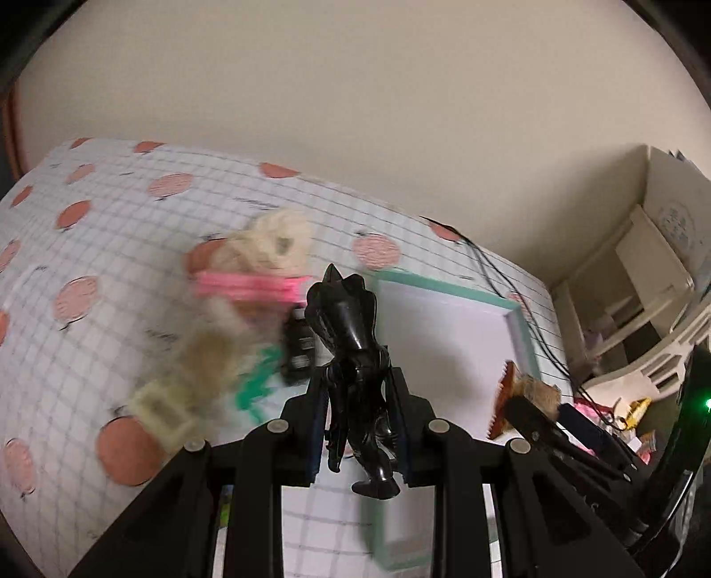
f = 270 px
Q1. The spot at 466,513 is less than 110 mm from camera, true?
Options: Yes | No
A1. Yes

Q2. The spot at 148,424 is less than 90 mm from camera, true?
Options: No | Yes
A2. No

Q3. The spot at 309,86 is less than 100 mm from camera, true?
Options: No | Yes
A3. No

Q4. The spot at 547,202 is less than 900 mm from camera, true?
Options: Yes | No
A4. Yes

Q5. The spot at 259,103 is less than 200 mm from camera, true?
Options: No | Yes
A5. No

